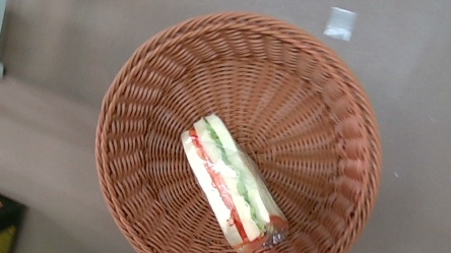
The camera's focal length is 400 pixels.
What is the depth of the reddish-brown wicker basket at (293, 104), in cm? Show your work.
Physical size: about 28.8 cm
Edge pixels: (97, 154), (380, 154)
Size in the image = 380 - 97 = 283 px
Depth = focal length * physical size / size in the image = 400 * 28.8 / 283 = 40.7 cm
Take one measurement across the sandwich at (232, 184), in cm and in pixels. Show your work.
Physical size: about 5.5 cm
Edge pixels: (207, 199), (257, 170)
Size in the image = sqrt((257 - 207)^2 + (199 - 170)^2) = 58 px
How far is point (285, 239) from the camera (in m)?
0.458
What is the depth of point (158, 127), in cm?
44.3
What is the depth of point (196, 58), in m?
0.416
